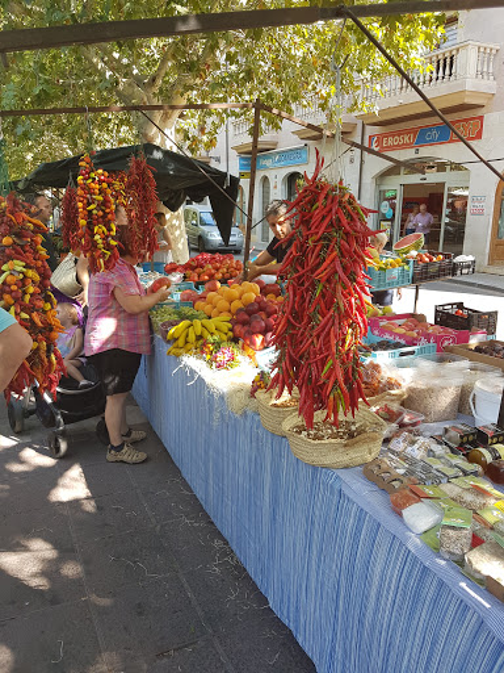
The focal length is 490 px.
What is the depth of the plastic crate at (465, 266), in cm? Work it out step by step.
Opposite edges: (453, 268), (475, 266)
Real size: about 28.4 cm
Size in the image = sqrt((475 - 453)^2 + (268 - 266)^2) = 22 px
Distance = focal length * real size / size in the image = 490 * 28.4 / 22 = 632.5 cm
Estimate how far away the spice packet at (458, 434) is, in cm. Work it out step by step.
Opposite edges: (442, 435), (477, 435)
Real size: about 15.5 cm
Size in the image = 477 - 442 = 35 px
Distance = focal length * real size / size in the image = 490 * 15.5 / 35 = 217.0 cm
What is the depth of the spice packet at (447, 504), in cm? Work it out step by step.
Opposite edges: (437, 500), (460, 506)
Real size: about 8.0 cm
Size in the image = sqrt((460 - 437)^2 + (506 - 500)^2) = 24 px
Distance = focal length * real size / size in the image = 490 * 8.0 / 24 = 163.3 cm
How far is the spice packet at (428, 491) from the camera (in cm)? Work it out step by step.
Opposite edges: (409, 487), (447, 495)
Real size: about 13.7 cm
Size in the image = sqrt((447 - 409)^2 + (495 - 487)^2) = 39 px
Distance = focal length * real size / size in the image = 490 * 13.7 / 39 = 172.1 cm
